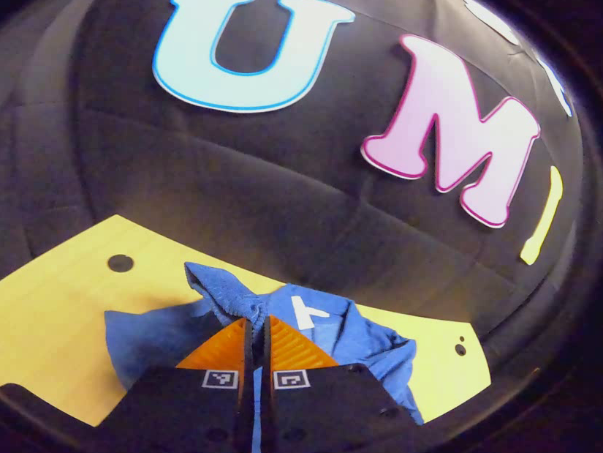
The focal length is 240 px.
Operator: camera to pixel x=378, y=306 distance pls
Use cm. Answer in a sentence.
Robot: As far as I can tell, pixel x=378, y=306 is 53.6 cm from the camera.
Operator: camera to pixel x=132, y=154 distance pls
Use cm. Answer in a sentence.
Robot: As far as I can tell, pixel x=132, y=154 is 36.5 cm from the camera.
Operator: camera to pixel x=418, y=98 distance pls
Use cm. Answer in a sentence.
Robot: As far as I can tell, pixel x=418, y=98 is 29.2 cm from the camera.
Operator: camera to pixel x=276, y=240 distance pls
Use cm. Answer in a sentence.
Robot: As far as I can tell, pixel x=276, y=240 is 45.7 cm from the camera.
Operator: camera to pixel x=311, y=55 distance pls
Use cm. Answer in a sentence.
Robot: As far as I can tell, pixel x=311, y=55 is 26.8 cm from the camera.
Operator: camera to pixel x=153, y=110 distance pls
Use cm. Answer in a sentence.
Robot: As far as I can tell, pixel x=153, y=110 is 31.4 cm from the camera.
